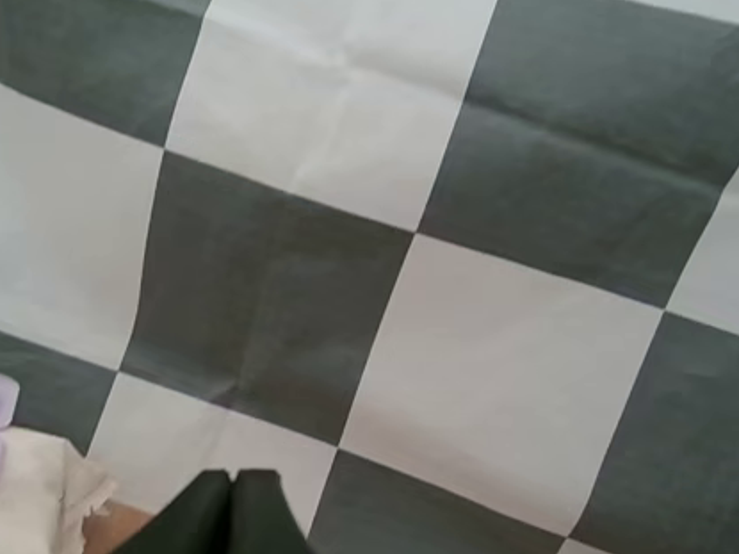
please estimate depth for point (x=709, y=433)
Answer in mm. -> ~429 mm
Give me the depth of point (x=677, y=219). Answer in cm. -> ~41.0 cm
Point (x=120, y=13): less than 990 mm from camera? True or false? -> true
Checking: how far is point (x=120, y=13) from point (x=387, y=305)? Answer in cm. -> ~23.4 cm
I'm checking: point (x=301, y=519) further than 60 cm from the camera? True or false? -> false
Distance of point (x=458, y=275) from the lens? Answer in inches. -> ~16.5 in
